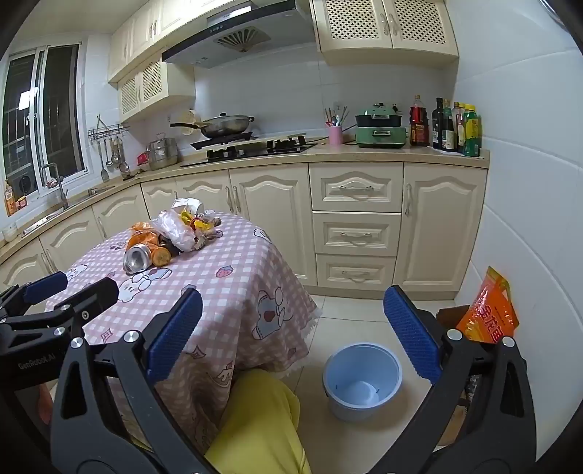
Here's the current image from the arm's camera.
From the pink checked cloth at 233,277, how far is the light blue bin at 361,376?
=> Best guess: 72.0 centimetres.
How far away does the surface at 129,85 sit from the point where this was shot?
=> The camera is 130.4 centimetres from the surface at 129,85.
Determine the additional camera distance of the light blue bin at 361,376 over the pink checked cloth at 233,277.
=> The light blue bin at 361,376 sits 37.2 centimetres further back.
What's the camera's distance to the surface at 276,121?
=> Approximately 143.2 centimetres.
